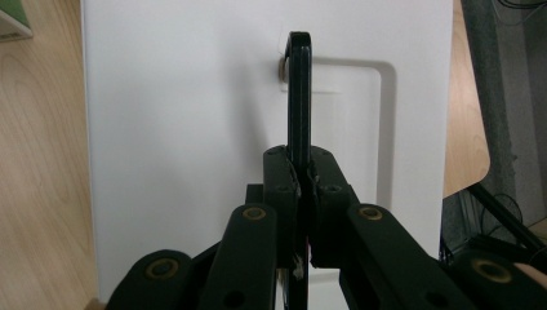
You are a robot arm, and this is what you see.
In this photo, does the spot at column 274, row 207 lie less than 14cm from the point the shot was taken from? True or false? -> true
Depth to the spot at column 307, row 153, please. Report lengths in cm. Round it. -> 9cm
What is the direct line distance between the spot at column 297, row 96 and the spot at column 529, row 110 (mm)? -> 1696mm
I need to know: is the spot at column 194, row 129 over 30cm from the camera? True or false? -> false
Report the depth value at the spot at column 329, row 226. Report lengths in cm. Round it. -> 8cm
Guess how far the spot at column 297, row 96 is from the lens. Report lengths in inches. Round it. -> 3in
